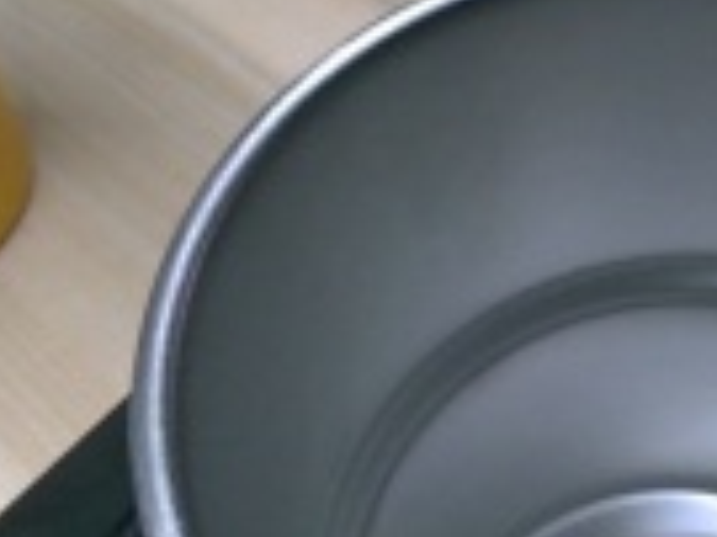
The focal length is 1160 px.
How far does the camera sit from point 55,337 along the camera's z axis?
0.218 meters

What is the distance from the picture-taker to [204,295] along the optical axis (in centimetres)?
7.9

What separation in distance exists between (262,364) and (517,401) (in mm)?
38

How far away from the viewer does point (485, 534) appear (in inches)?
4.85

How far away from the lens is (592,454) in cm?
12.4

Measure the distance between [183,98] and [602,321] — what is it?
156 mm

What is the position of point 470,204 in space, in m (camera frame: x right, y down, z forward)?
(0.010, -0.005, 0.098)

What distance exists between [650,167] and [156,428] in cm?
5.0

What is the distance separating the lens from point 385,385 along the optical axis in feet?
0.327

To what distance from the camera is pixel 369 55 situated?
86 mm

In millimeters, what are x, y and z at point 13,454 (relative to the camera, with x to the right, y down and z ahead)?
(-55, 31, 204)

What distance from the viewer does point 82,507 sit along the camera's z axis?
76 millimetres

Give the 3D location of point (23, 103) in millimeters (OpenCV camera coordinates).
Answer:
(-67, -34, 261)

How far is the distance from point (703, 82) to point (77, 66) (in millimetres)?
194

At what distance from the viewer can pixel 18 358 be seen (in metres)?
0.216

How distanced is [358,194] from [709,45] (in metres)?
0.031

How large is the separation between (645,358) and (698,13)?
40 mm

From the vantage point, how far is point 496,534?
0.124 m
